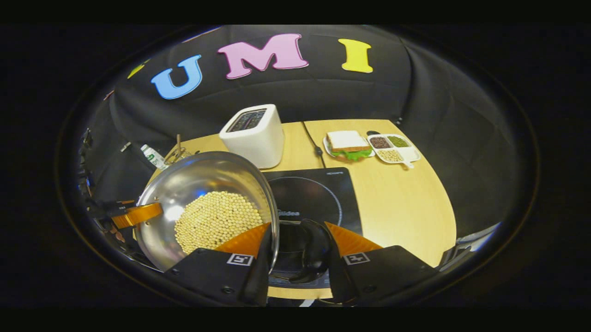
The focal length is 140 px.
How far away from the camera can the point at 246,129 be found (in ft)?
0.90

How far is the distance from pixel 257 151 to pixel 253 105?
398mm

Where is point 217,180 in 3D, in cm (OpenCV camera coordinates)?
(-13.4, 0.8, 21.2)

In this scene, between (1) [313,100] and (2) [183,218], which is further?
(1) [313,100]

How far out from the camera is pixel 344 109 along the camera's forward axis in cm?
56.1

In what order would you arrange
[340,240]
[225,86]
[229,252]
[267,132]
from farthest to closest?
1. [225,86]
2. [267,132]
3. [340,240]
4. [229,252]

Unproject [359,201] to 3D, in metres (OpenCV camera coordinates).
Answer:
(0.136, 0.060, 0.273)

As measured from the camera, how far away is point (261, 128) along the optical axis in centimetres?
27.1

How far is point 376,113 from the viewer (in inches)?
21.74

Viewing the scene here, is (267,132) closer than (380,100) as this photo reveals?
Yes

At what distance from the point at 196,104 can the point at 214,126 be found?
8.16 inches

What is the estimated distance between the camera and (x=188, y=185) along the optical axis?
0.20m

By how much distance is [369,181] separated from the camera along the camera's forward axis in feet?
1.00

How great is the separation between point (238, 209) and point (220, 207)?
0.04 meters

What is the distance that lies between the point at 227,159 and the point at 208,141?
561mm

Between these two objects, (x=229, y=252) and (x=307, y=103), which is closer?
(x=229, y=252)

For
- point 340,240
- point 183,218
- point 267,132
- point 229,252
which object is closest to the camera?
point 229,252

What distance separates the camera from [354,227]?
0.21 metres

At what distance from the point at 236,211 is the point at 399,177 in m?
0.39

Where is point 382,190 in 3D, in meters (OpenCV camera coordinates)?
(0.207, 0.037, 0.284)

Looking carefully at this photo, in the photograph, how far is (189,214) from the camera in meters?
0.19

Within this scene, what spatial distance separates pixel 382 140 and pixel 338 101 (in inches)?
12.02

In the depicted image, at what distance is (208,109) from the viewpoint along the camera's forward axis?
1.736 ft
